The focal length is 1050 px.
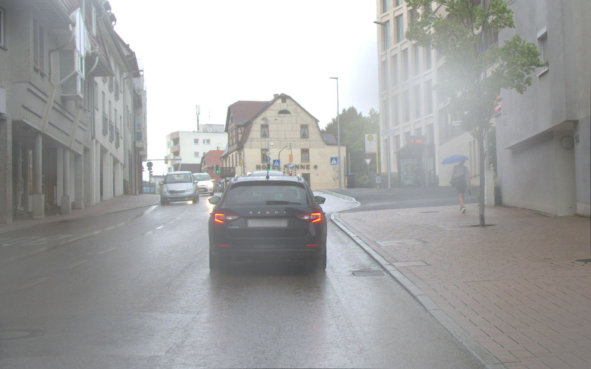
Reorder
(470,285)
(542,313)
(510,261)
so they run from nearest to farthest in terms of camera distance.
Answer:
(542,313), (470,285), (510,261)

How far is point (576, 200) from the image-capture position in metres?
28.4

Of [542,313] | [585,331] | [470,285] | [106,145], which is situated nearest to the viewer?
[585,331]

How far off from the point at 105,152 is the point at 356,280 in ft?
126

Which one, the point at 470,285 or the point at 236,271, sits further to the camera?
the point at 236,271

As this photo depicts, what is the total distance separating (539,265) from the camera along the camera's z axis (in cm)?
1564

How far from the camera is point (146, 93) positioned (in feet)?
250

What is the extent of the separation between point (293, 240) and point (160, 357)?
6.17m

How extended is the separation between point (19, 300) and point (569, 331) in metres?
6.71

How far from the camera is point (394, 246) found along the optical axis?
20.9m

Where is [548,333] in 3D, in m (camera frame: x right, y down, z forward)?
(2.40, 1.43, 9.95)

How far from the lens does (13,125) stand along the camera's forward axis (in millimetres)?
34148

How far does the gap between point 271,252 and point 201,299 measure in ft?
7.50

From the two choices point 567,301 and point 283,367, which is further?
point 567,301

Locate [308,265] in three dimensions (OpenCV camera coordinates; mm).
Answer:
(213, 1223, 15389)

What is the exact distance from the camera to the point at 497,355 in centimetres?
895

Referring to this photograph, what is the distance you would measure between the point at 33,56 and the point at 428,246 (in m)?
19.1

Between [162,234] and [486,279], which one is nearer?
[486,279]

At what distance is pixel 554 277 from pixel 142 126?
5531 centimetres

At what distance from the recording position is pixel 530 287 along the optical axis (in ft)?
43.5

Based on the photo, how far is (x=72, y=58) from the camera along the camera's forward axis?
4176cm

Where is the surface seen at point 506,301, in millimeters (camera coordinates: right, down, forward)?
(2471, 1391, 12246)

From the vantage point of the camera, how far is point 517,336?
9.85 meters
